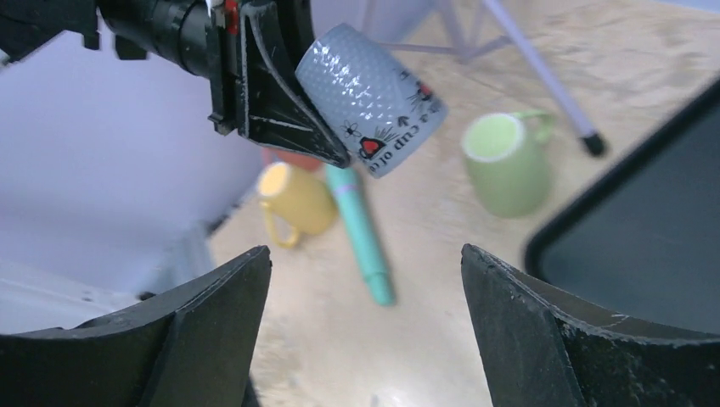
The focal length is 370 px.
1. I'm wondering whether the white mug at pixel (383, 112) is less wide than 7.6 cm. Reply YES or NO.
YES
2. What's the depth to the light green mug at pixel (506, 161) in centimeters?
34.4 cm
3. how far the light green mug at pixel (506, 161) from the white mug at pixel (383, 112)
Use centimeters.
17.2 cm
